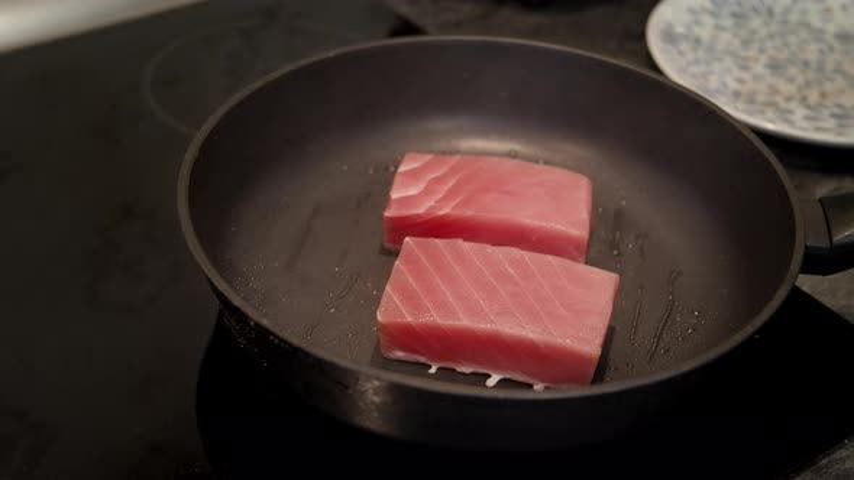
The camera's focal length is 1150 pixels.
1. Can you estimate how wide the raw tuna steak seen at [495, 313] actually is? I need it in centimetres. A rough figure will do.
6cm
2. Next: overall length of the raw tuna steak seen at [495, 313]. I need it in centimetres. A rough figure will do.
11cm
